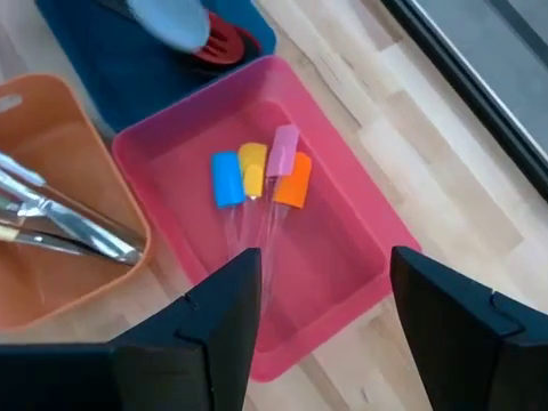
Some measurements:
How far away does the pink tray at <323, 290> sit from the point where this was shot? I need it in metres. 0.380
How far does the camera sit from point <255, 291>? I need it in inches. 3.6
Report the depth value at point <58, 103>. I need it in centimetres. 37.5
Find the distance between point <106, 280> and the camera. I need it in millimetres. 374
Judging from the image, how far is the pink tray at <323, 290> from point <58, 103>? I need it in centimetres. 32.2
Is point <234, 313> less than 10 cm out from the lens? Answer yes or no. Yes
